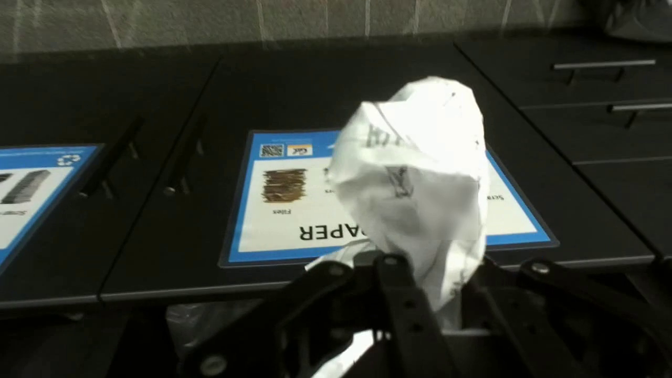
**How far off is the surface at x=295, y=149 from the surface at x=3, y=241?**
Roughly 0.296 m.

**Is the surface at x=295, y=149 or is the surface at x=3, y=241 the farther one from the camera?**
The surface at x=295, y=149.

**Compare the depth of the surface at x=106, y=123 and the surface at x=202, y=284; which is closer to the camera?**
The surface at x=202, y=284.

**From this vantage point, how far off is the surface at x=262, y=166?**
Roughly 0.443 m.

